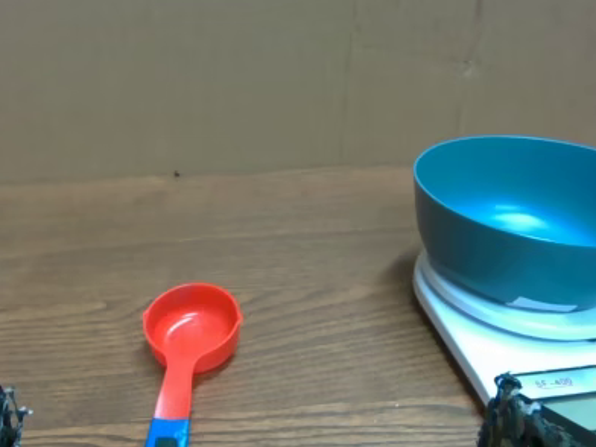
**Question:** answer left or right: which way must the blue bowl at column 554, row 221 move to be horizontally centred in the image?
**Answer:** left

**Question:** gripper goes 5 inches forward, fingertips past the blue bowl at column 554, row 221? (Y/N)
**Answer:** N

